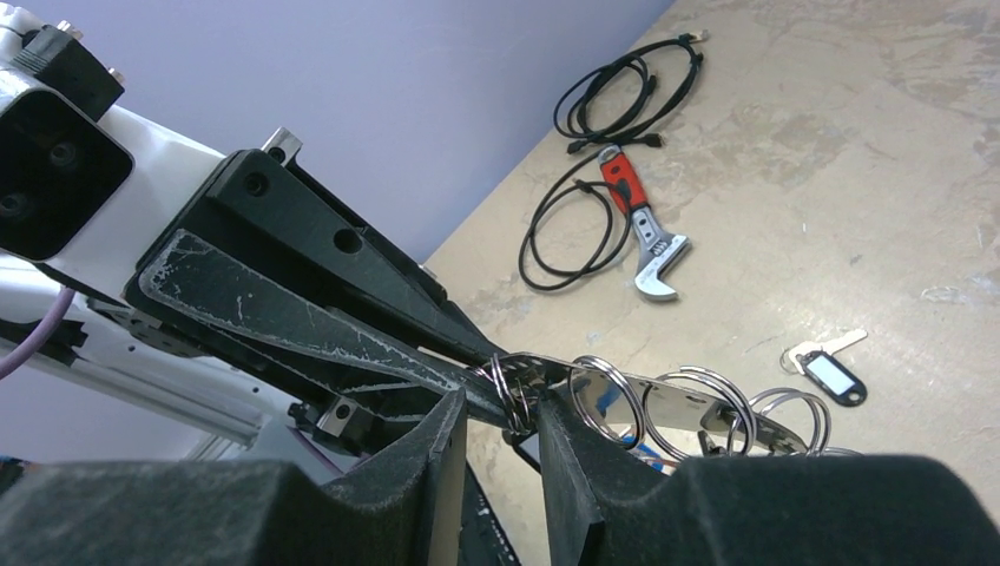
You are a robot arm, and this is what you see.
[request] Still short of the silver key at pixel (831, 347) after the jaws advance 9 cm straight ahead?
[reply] Yes
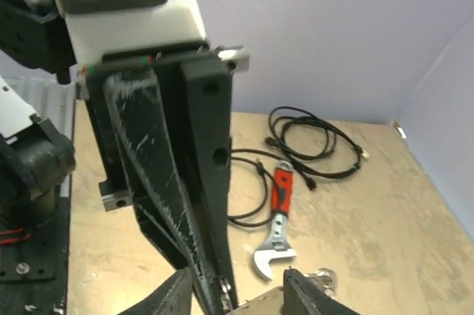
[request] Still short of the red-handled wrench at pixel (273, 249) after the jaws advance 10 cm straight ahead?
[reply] Yes
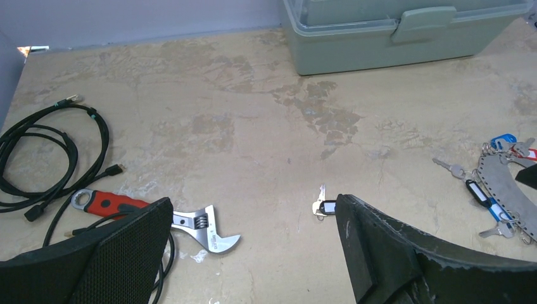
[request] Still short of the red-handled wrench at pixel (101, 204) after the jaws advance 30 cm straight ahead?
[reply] No
